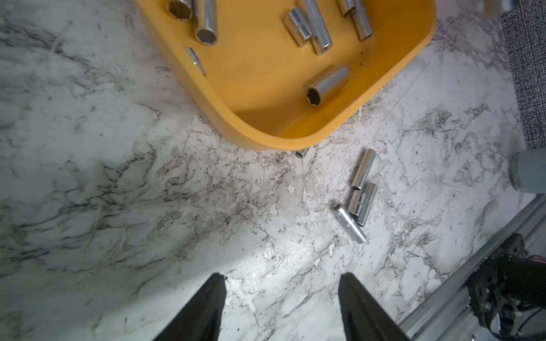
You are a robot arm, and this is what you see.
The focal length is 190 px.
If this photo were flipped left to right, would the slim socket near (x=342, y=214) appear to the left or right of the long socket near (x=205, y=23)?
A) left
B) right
A) left
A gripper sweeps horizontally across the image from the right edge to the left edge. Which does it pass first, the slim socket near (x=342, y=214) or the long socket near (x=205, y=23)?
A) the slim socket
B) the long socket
A) the slim socket
